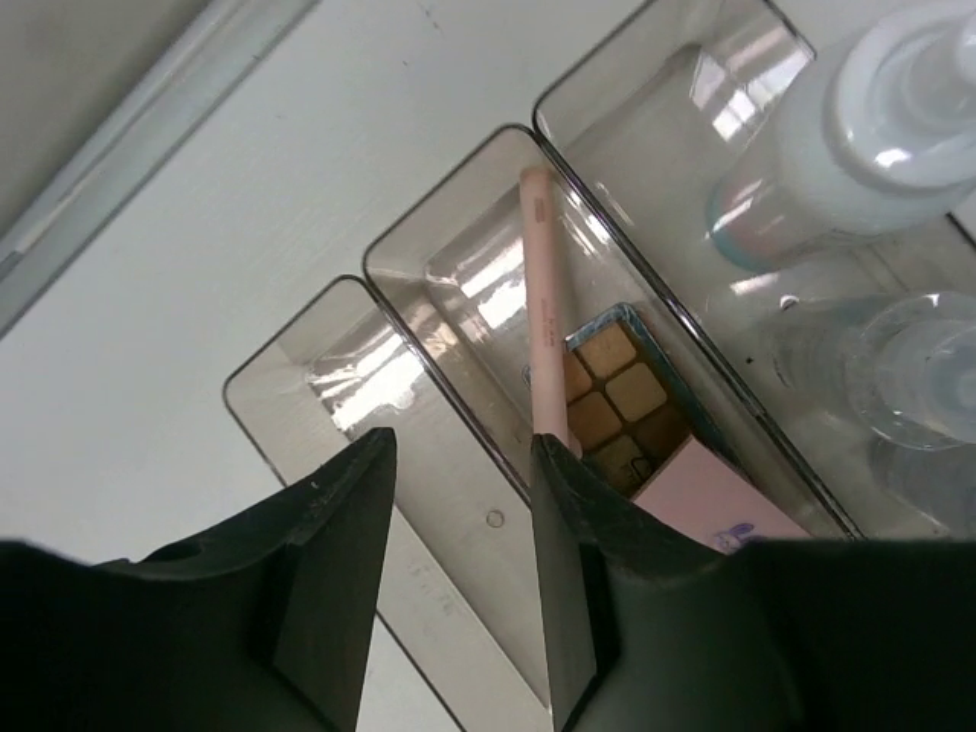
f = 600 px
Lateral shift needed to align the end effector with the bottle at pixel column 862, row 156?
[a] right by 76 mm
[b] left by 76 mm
a
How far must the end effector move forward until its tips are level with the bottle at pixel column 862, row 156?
19 mm.
